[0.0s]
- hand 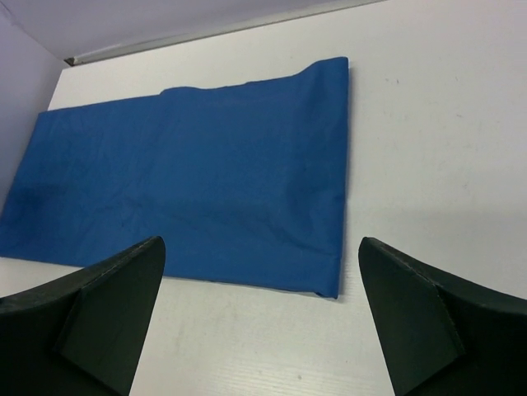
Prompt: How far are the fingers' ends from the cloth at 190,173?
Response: about 444 mm

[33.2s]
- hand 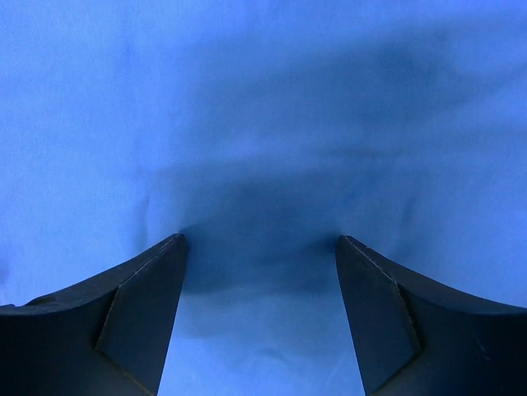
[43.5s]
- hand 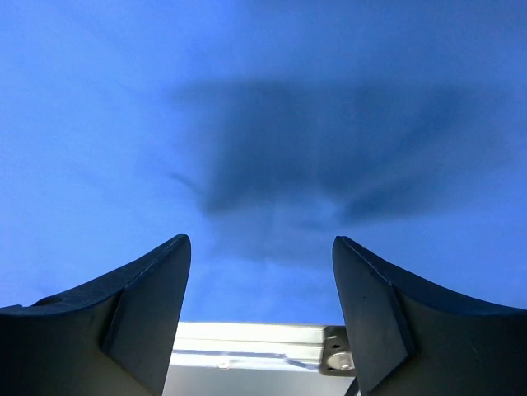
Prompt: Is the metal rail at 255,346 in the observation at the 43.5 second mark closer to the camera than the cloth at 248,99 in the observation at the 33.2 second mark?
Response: no

